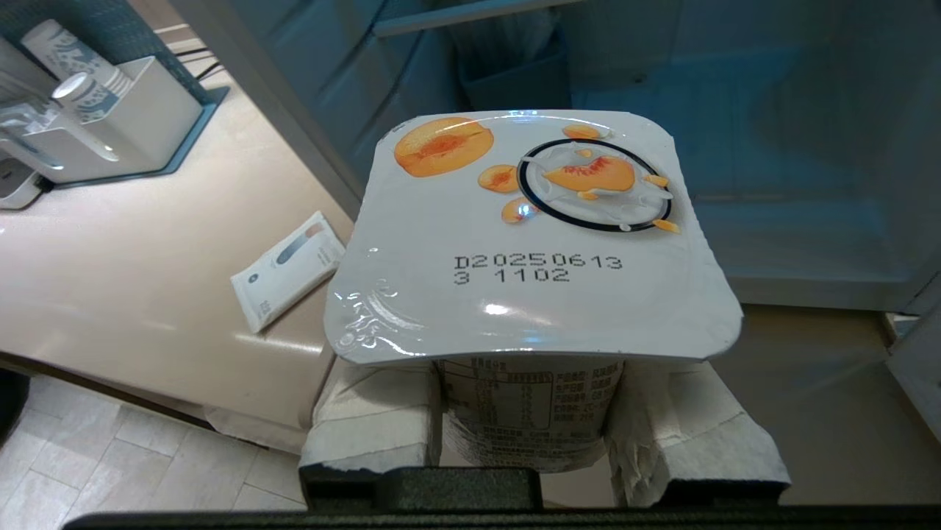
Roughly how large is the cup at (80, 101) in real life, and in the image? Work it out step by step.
Real size ~ 5.2 cm
Endpoints: (72, 112), (97, 82)
Size in pixels = sqrt((97 - 72)**2 + (112 - 82)**2) = 39 px
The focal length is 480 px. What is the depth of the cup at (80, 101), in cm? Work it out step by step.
Depth = focal length * real size / size in pixels = 480 * 5.2 / 39 = 64.0 cm
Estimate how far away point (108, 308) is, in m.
0.576
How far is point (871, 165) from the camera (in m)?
0.290
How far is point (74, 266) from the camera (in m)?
0.655
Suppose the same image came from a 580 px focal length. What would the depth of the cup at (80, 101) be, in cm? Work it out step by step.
Depth = focal length * real size / size in pixels = 580 * 5.2 / 39 = 77.3 cm
